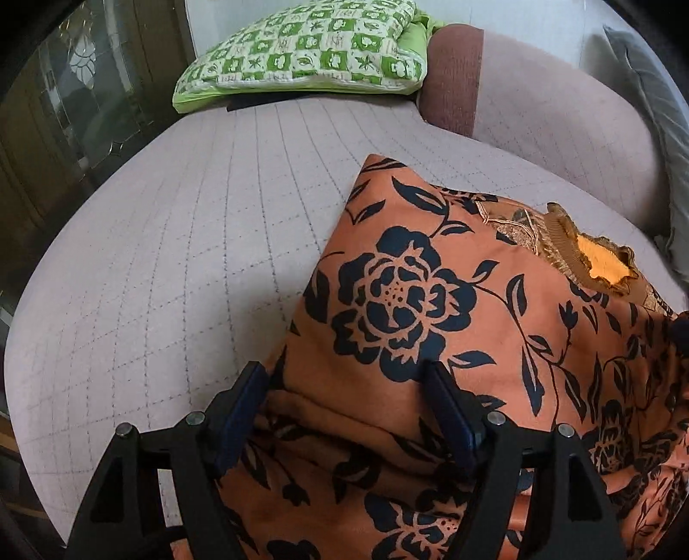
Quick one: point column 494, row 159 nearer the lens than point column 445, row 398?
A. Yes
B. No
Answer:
B
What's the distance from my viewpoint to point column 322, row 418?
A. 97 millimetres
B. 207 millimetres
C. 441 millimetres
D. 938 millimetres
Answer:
A
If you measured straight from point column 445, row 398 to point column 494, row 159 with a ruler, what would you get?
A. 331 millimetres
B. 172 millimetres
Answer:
A
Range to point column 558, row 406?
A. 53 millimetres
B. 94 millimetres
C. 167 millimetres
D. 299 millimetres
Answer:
B
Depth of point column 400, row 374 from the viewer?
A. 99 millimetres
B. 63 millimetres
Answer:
A
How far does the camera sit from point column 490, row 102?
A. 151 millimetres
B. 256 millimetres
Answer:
B
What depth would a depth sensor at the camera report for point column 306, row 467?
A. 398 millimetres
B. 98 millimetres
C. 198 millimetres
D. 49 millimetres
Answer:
B
